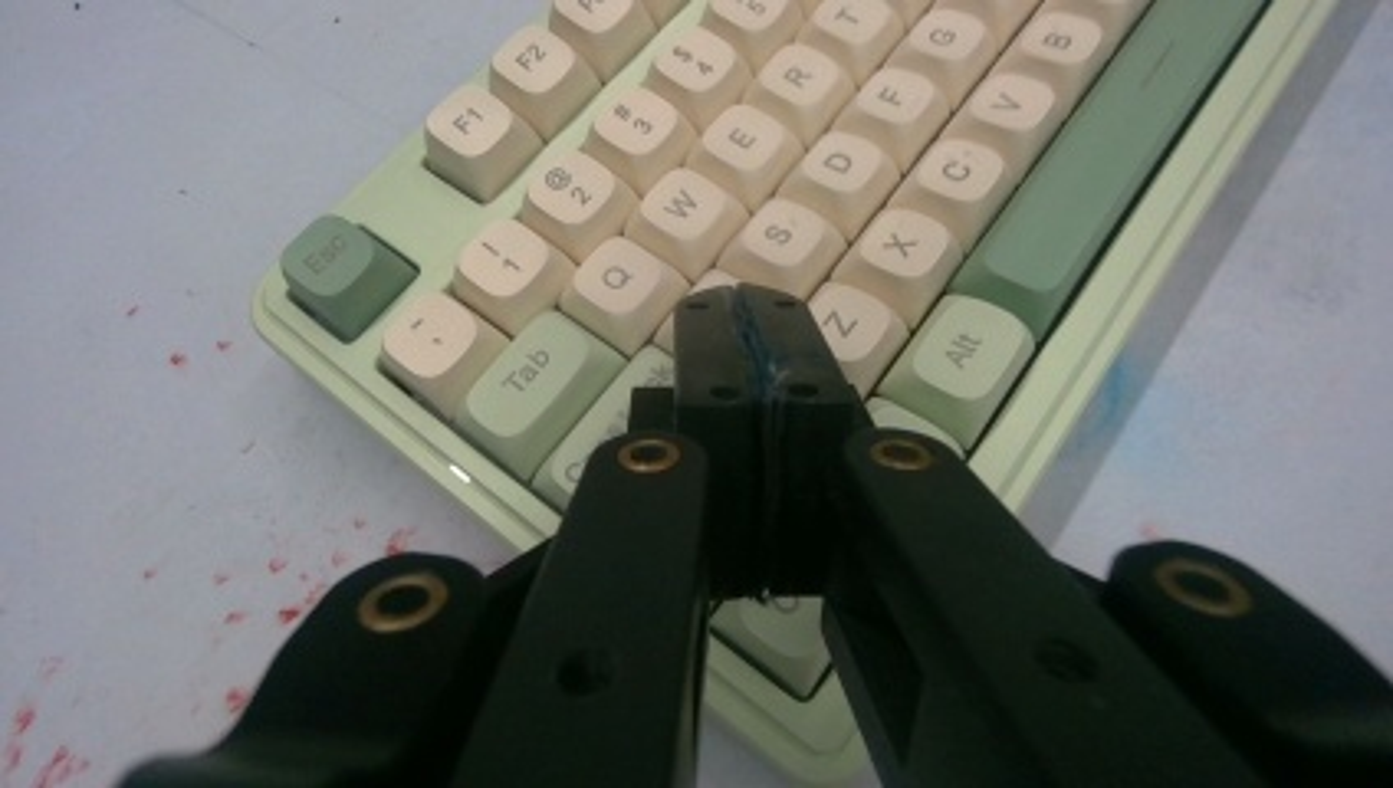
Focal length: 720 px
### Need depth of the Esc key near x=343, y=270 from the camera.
It's about 129 millimeters away.

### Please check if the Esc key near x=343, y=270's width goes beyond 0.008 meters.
Yes

